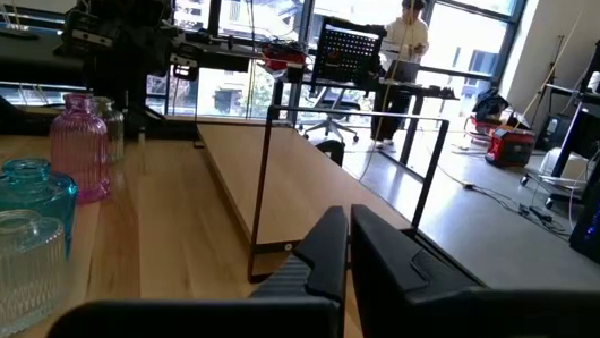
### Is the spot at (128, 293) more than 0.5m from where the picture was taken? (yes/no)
No.

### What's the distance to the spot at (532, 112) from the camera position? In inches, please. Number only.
197.4

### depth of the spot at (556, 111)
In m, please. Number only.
5.159

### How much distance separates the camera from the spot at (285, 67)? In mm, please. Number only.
2676

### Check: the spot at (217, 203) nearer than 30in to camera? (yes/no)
Yes.

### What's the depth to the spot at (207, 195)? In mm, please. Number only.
535

